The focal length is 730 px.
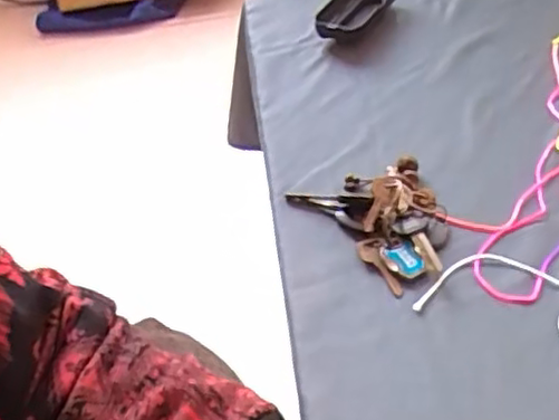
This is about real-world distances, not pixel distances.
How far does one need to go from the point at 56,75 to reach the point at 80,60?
0.289 ft

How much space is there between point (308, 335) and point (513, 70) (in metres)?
0.36

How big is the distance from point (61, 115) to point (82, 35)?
0.784 feet

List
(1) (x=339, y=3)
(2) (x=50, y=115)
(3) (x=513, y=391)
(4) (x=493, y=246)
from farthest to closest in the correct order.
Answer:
(2) (x=50, y=115), (1) (x=339, y=3), (4) (x=493, y=246), (3) (x=513, y=391)

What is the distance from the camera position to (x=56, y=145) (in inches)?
79.72

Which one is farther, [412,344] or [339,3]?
[339,3]

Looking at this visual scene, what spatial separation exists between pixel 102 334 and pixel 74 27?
158.3 centimetres

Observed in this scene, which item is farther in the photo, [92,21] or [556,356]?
[92,21]

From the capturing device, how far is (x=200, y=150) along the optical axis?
6.310 feet

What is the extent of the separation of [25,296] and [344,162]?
32.6 centimetres

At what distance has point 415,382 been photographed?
440 mm

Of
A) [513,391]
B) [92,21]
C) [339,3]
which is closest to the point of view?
[513,391]

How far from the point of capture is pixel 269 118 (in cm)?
66.2

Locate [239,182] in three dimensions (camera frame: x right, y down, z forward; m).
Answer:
(-0.100, -0.071, 1.939)

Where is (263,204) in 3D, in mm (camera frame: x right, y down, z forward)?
(-36, -13, 1938)

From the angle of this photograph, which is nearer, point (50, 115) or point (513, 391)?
point (513, 391)

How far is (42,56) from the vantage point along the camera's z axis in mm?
1923

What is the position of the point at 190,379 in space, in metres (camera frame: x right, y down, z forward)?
(-0.039, 0.076, 0.336)

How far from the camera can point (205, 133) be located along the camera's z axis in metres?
1.89

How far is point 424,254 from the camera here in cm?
50.5

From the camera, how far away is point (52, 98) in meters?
1.96

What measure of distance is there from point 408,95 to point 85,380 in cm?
43.4

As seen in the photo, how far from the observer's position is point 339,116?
2.142 ft
